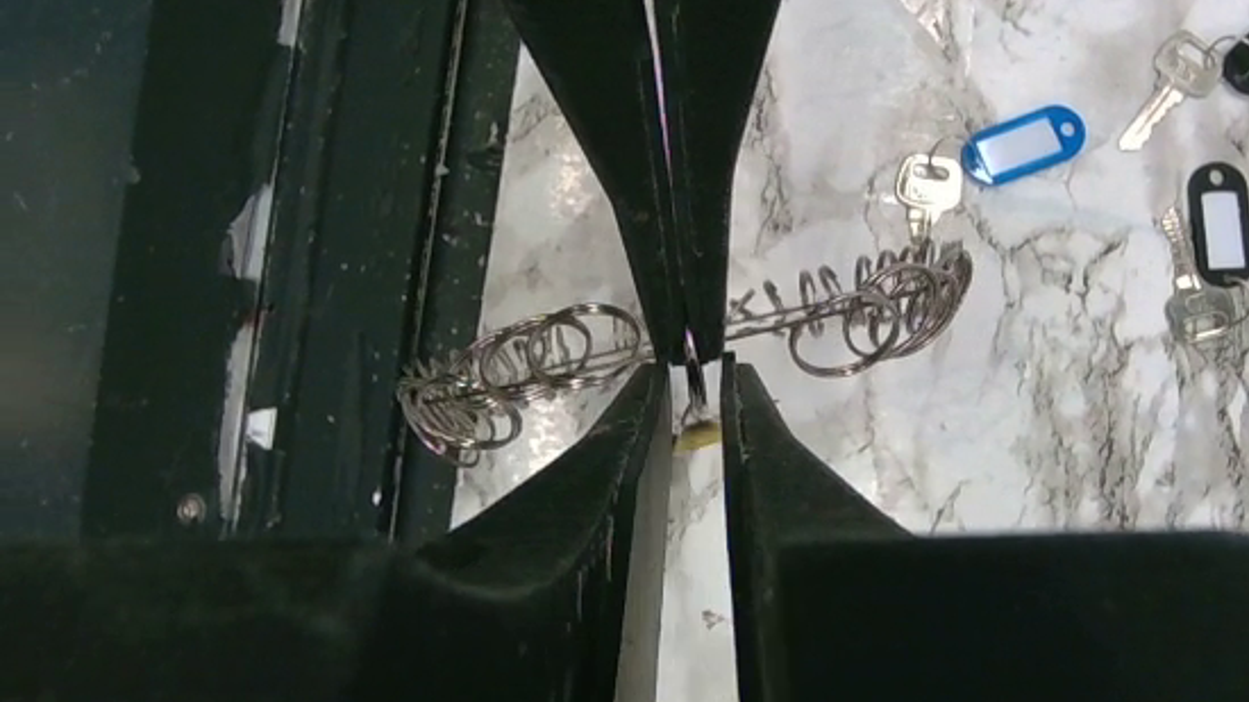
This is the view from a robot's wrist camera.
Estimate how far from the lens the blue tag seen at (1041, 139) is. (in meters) 0.345 m
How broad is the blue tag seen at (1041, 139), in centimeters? 2.2 cm
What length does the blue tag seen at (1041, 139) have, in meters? 0.050 m
